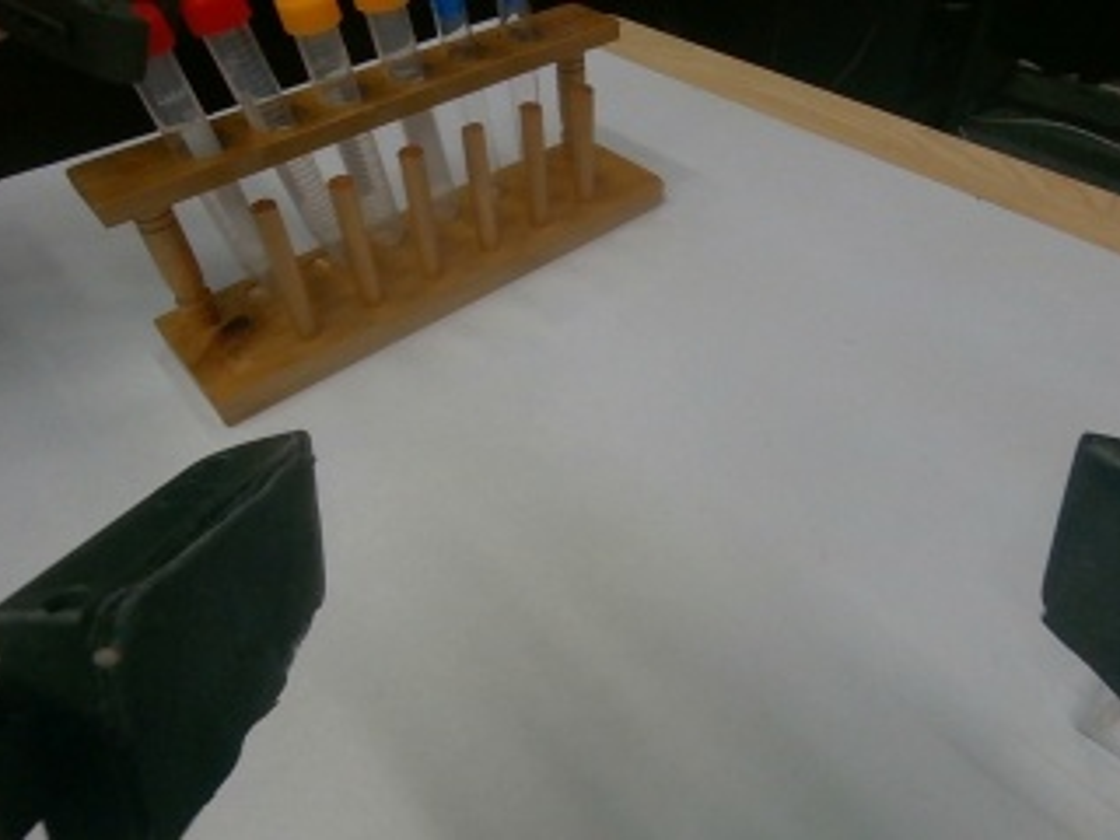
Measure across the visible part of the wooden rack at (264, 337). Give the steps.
Physical size ≈ 20.9 cm
Opposite edges: (171, 286), (582, 81)
Size in pixels = √((582 - 171)² + (286 - 81)²) = 459 px
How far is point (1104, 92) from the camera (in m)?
1.856
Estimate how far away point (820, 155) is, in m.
0.438
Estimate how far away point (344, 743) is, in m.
0.211
